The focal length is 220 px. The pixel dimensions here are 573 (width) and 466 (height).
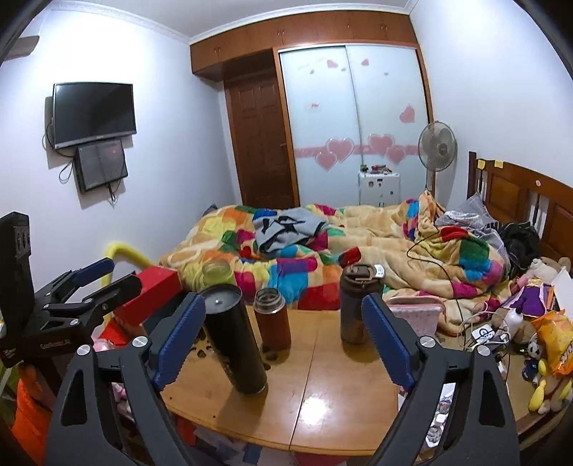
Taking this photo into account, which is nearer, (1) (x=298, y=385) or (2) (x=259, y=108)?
(1) (x=298, y=385)

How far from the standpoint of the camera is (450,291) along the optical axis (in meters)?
0.583

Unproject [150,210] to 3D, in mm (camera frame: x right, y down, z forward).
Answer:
(-1085, -228, 1593)

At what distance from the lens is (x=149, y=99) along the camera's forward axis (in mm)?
1414

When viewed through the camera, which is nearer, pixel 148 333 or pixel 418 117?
pixel 148 333

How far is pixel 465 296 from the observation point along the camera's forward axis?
554mm

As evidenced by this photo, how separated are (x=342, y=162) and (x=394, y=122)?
724 millimetres

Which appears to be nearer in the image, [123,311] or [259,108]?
[123,311]

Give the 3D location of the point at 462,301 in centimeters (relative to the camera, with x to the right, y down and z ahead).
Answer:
(62.1, 21.8, 54.8)

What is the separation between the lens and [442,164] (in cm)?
140.2

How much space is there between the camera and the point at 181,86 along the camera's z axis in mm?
1794

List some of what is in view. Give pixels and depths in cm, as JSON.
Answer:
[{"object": "dark lidded travel mug", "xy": [356, 305], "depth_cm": 35.3}, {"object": "small brown flask", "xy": [272, 319], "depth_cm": 37.5}]

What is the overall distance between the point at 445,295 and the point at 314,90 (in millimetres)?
2148

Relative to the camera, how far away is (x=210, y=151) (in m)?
2.528

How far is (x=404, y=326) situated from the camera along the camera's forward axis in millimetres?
89

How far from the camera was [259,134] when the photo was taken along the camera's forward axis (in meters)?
2.754

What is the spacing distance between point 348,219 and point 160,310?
3.406 feet

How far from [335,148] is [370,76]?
89.9cm
